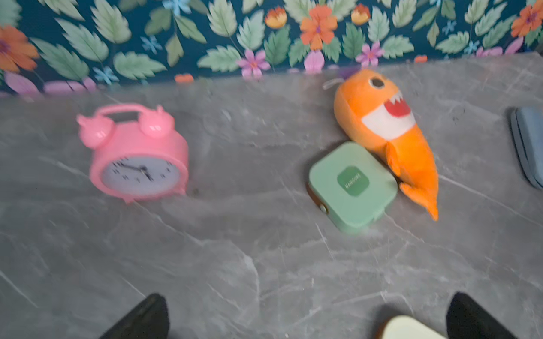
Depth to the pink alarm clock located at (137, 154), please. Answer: 34.1 cm from the camera.
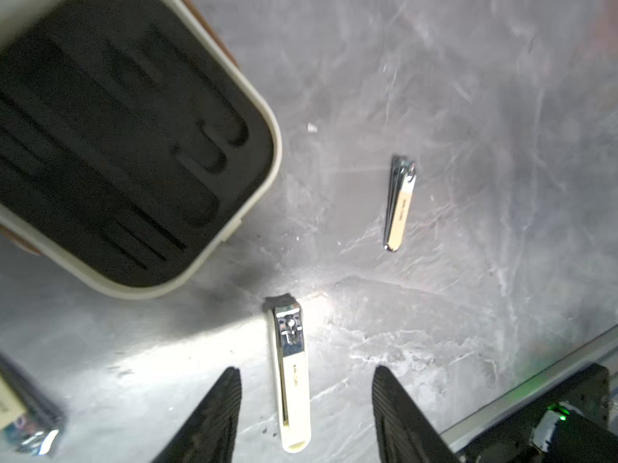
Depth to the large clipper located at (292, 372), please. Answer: 14.7 cm from the camera.
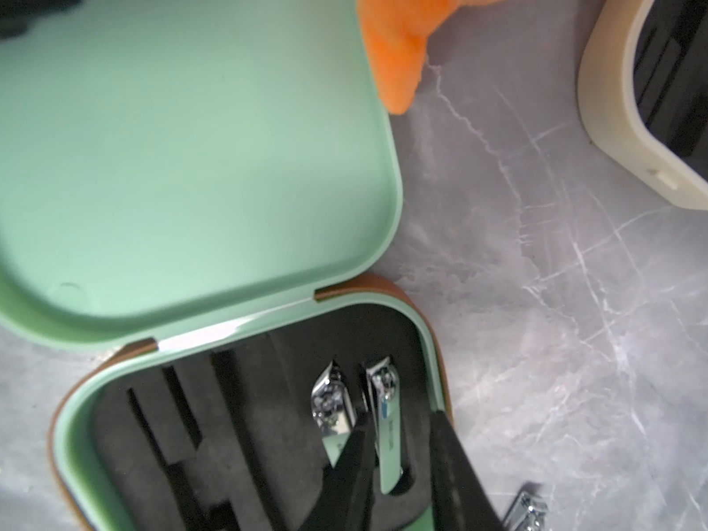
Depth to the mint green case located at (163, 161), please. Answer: 8.9 cm from the camera.
